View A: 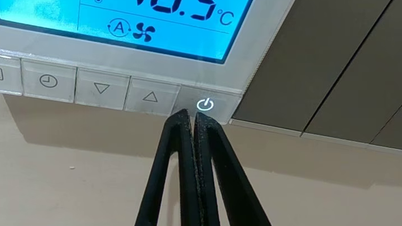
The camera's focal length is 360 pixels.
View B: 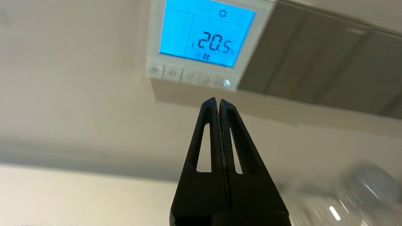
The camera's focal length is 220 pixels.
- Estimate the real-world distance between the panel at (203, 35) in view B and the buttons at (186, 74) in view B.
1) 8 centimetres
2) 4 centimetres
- 2
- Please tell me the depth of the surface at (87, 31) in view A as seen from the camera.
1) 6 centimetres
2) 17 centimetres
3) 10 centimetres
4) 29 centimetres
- 3
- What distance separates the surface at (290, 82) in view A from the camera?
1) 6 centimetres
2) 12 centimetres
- 2
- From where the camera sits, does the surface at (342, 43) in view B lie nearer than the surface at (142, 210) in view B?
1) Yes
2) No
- 1
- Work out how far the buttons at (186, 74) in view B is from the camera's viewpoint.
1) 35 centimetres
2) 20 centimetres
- 2
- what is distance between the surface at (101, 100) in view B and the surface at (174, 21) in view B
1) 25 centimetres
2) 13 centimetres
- 2
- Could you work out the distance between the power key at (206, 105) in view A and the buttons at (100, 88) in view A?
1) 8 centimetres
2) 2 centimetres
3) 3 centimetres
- 3
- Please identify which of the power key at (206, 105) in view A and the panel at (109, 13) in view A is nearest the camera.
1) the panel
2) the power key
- 1
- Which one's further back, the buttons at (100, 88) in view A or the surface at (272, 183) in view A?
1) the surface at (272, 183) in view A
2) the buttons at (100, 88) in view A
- 1
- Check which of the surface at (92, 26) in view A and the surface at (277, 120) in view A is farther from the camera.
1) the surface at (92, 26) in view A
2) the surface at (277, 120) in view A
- 2
